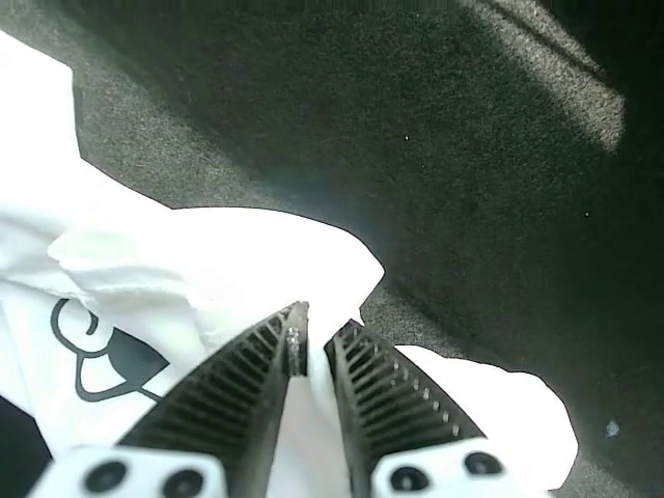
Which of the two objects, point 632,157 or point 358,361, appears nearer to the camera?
point 358,361

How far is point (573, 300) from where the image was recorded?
0.686ft

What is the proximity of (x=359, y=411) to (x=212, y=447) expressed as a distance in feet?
0.095

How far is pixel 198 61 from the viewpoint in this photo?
0.186 meters

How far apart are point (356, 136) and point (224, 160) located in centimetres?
5.5

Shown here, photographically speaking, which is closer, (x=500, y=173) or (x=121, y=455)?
(x=121, y=455)

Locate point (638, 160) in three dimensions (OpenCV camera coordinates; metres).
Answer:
(0.130, -0.034, 0.197)

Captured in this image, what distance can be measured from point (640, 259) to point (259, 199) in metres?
0.167

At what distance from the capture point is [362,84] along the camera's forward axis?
0.188m

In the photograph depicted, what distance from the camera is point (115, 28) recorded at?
0.605ft

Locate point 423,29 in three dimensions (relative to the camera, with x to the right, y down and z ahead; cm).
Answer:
(3.8, -8.3, 18.5)

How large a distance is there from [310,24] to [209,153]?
6.4 centimetres

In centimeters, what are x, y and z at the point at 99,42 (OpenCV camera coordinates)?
(-8.9, -7.8, 18.5)

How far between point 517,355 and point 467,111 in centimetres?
11.0

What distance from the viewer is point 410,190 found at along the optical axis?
19.7 centimetres

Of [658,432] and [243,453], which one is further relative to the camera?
[658,432]

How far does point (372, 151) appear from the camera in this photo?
194mm

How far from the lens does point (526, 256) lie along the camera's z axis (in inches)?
8.05

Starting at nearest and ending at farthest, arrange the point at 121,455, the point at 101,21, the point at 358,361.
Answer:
the point at 121,455 < the point at 358,361 < the point at 101,21

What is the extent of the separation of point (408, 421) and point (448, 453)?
1.2cm

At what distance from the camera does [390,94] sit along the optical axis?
0.621ft

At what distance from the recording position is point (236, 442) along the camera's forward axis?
0.277ft

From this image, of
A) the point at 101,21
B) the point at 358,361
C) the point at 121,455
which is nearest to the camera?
the point at 121,455
